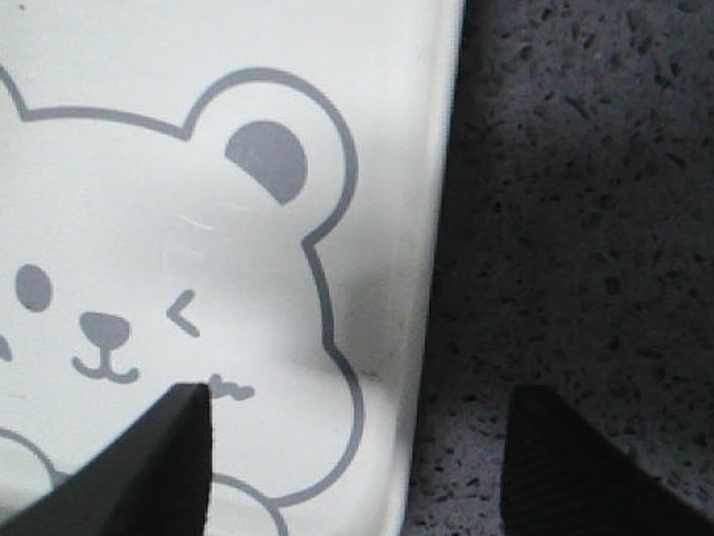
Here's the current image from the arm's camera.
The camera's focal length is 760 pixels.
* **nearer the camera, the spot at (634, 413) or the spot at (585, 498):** the spot at (585, 498)
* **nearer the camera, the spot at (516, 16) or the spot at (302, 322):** the spot at (516, 16)
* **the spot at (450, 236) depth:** 6 inches
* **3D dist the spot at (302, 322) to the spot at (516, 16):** 3 inches
